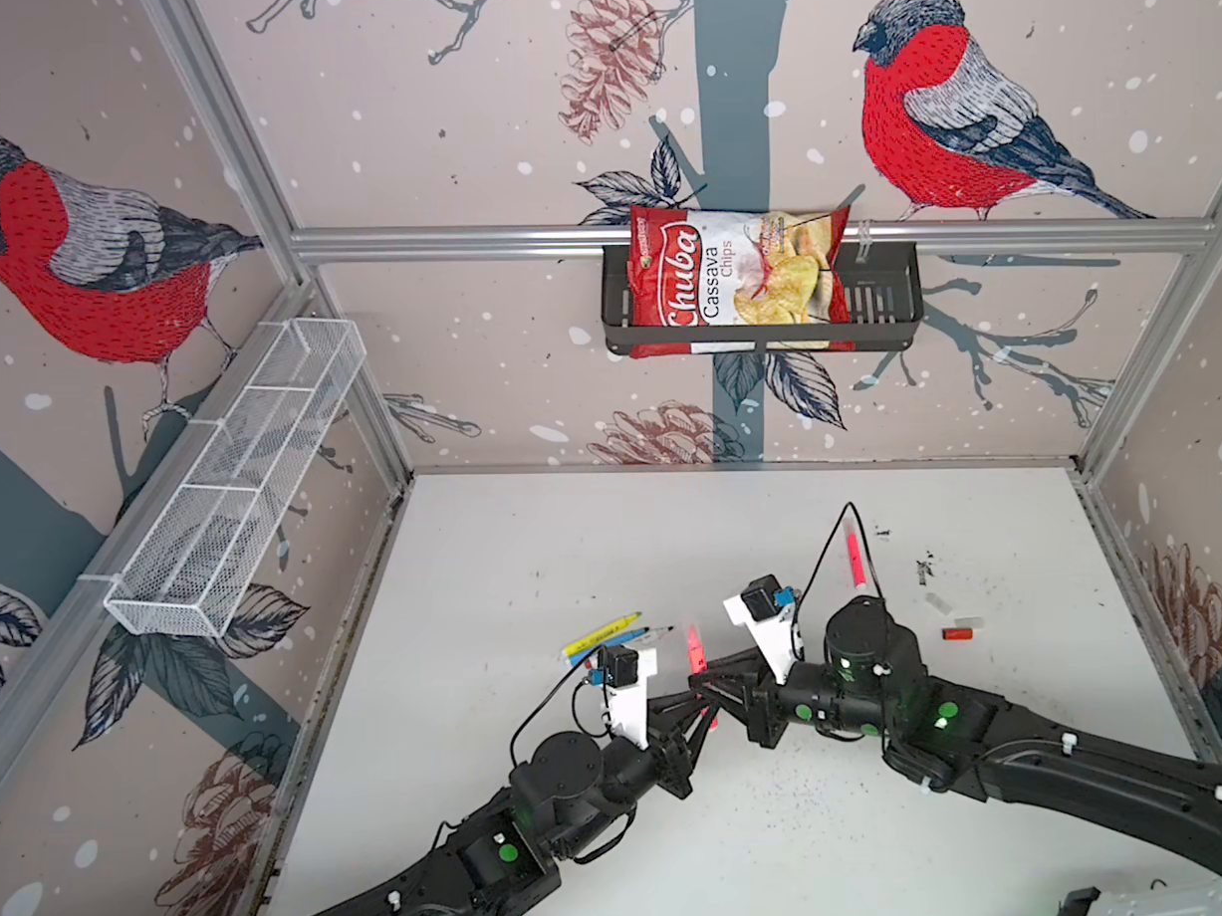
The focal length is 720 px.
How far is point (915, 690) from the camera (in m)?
0.599
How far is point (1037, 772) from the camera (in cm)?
52.8
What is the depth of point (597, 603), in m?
1.061
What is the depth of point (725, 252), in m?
0.878
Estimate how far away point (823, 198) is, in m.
0.943
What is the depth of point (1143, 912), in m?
0.592
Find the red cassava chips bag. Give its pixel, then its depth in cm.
(686, 266), 89.1 cm
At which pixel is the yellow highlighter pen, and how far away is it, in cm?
(616, 625), 102.4 cm
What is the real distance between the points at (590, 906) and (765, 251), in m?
0.794
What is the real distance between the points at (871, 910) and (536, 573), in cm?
63.9
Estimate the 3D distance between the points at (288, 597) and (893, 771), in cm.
81.9
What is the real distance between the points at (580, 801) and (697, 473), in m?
0.788
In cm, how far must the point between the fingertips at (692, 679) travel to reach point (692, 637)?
5.2
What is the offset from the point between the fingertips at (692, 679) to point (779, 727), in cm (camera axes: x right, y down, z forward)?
8.2, 3.3, -5.6
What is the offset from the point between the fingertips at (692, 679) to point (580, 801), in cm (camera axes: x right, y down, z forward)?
-8.4, 6.0, -16.6
